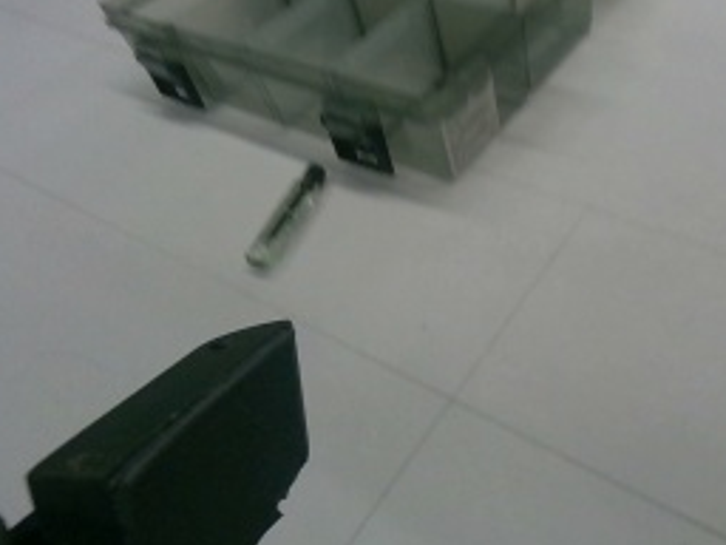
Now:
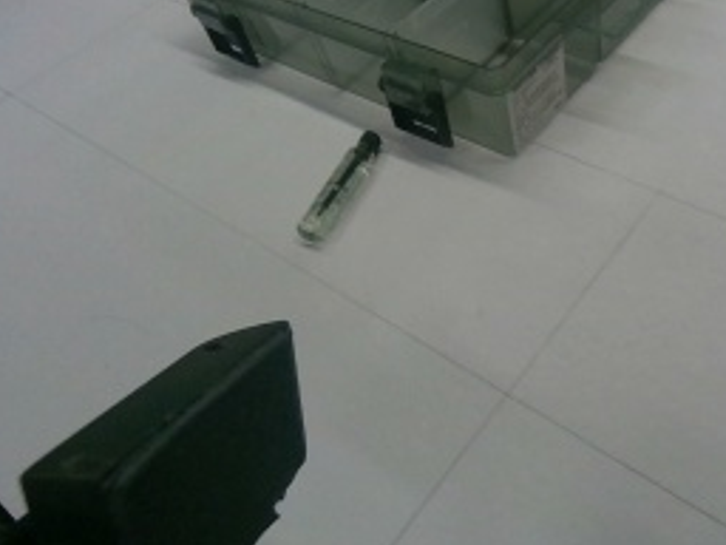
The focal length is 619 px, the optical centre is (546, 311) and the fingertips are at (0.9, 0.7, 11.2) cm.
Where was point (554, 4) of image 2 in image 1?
[484, 41]
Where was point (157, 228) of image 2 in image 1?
[105, 265]
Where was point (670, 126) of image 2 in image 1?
[596, 147]
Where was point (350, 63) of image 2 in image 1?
[293, 102]
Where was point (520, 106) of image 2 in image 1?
[455, 133]
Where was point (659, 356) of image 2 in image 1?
[597, 357]
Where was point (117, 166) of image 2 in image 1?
[63, 208]
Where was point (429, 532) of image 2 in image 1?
[382, 535]
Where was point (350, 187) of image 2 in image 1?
[296, 217]
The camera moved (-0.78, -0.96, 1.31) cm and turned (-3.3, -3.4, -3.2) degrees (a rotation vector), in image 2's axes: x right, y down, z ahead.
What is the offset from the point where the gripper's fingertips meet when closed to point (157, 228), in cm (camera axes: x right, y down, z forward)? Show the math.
Match in image 1: (105, 265)
Lens distortion: small
Without the rotation = (105, 265) rotated by (3.3, 3.4, 3.2) degrees = (159, 209)
Disparity in y = 209 − 228 = -19 px
Pixels from centre = 209 − 311 = -102 px
Depth = (focal length × move down − pixels from centre × move ahead) ÷ disparity = (619 × (-0.96) − (-102) × 1.31) ÷ (-19) = (-594.24 − (-133.62)) ÷ (-19) = -460.62 ÷ (-19) = 24.2 cm
Right of the camera ≈ -15.4 cm
Down from the camera ≈ -3.3 cm
Offset = (right, down, depth) − fingertips = (-15.4, -3.3, 24.2) − (0.9, 0.7, 11.2) = (-16.3, -4.0, 13.0) cm
Between the fingers? no
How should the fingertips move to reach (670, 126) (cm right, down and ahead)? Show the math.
Match in image 1: (596, 147)
Lens distortion: small
Without the rotation = (596, 147) rotated by (3.3, 3.4, 3.2) degrees = (645, 111)
Disparity in x = 645 − 670 = -25 px
Pixels from centre = 645 − 546 = 99 px
Depth = (focal length × move right − pixels from centre × move ahead) ÷ disparity = (619 × (-0.78) − 99 × 1.31) ÷ (-25) = (-482.82 − 129.69) ÷ (-25) = -612.51 ÷ (-25) = 24.5 cm
Right of the camera = (x − centre x) × depth ÷ focal length = (670 − 546) × 24.5 ÷ 619 = 4.9 cm
Down from the camera = (y − centre y) × depth ÷ focal length = (126 − 311) × 24.5 ÷ 619 = -7.3 cm
Offset = (right, down, depth) − fingertips = (4.9, -7.3, 24.5) − (0.9, 0.7, 11.2) = (4.0, -8.0, 13.3) cm
Between the fingers? no
